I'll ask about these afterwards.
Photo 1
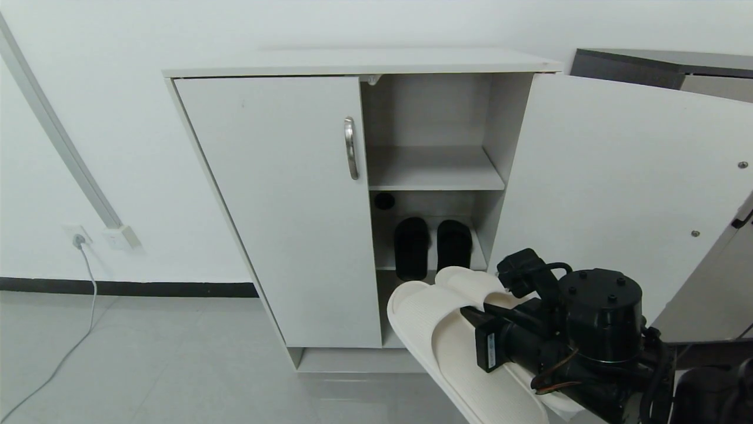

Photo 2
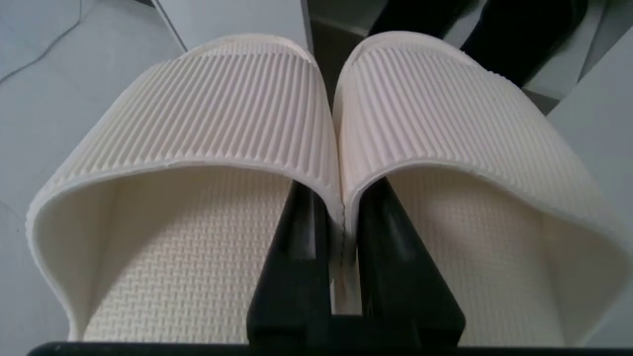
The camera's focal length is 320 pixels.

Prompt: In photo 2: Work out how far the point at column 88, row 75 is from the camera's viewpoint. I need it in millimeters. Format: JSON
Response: {"answer_mm": 1036}

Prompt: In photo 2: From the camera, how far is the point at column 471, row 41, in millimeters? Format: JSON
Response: {"answer_mm": 401}

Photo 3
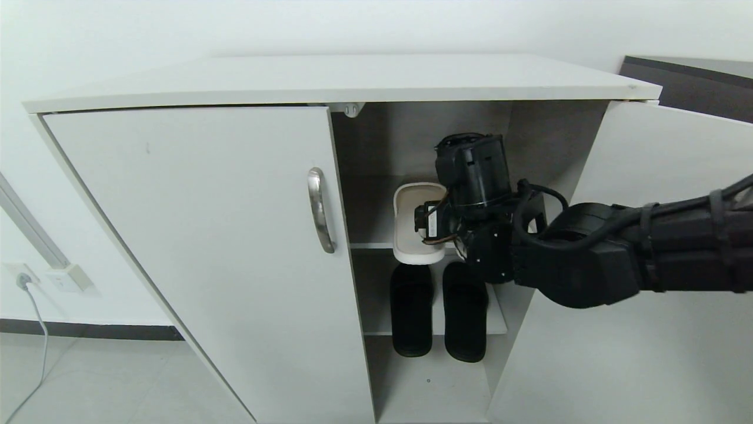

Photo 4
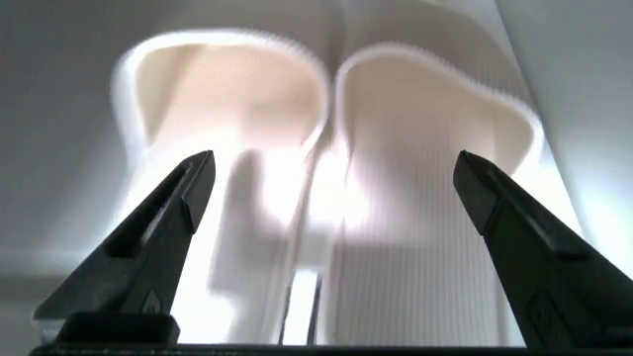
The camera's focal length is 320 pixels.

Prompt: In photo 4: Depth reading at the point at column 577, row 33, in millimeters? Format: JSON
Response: {"answer_mm": 171}

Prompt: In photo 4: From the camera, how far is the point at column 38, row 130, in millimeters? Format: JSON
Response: {"answer_mm": 161}

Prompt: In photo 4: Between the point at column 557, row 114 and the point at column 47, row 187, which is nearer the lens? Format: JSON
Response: {"answer": "point at column 47, row 187"}

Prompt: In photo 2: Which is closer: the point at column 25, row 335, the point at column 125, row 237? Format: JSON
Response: {"answer": "point at column 125, row 237"}

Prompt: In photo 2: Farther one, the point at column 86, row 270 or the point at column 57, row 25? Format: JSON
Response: {"answer": "point at column 57, row 25"}

